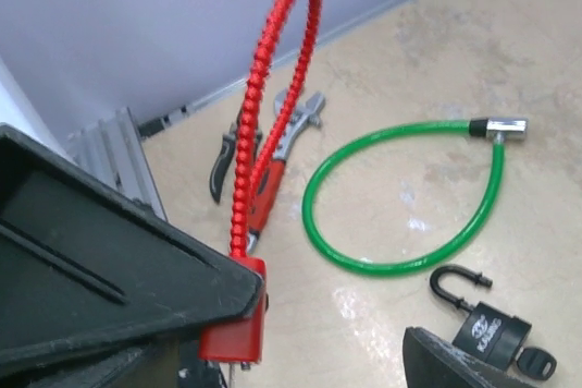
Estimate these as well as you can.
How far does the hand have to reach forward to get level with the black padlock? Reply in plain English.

In the gripper's forward direction, the gap from the tips to the black padlock measures 5.6 inches.

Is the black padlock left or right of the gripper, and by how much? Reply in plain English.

The left/right displacement of the black padlock relative to the tool tip is 6.7 inches to the right.

